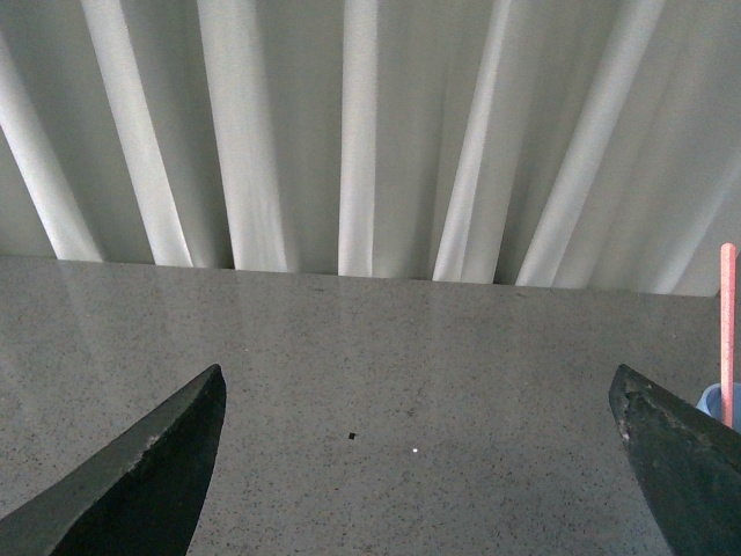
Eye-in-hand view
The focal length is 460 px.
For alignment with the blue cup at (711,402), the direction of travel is right.
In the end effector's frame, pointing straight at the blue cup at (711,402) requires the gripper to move down.
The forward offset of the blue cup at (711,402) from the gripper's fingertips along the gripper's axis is 0.180 m.
